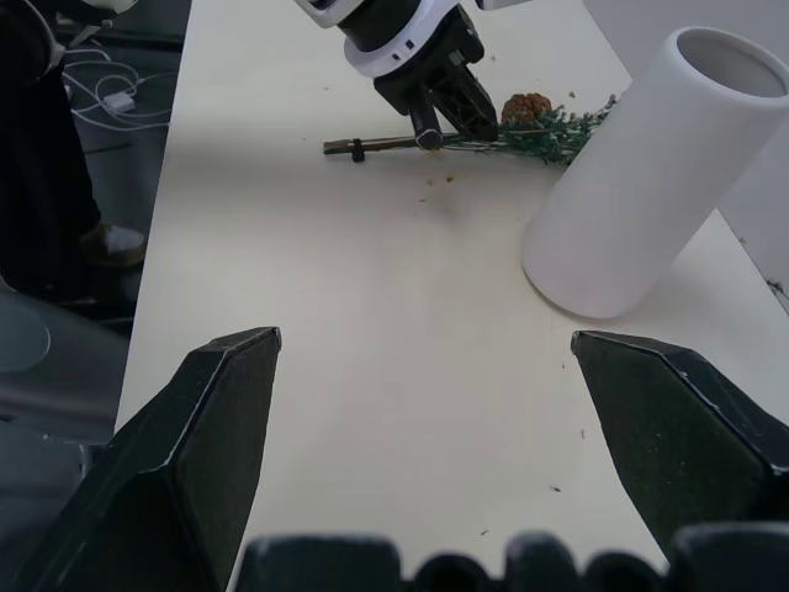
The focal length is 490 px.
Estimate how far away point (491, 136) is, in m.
0.306
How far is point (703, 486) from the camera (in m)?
0.067
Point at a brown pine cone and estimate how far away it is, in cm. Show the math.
Pixel: (522, 107)
Edge pixels: (503, 110), (551, 107)
Size in pixels = sqrt((551 - 503)^2 + (110 - 107)^2) = 48 px
Real size: about 3.7 cm
Depth = focal length * real size / size in pixels = 490 * 3.7 / 48 = 37.8 cm
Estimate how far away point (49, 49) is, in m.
0.266
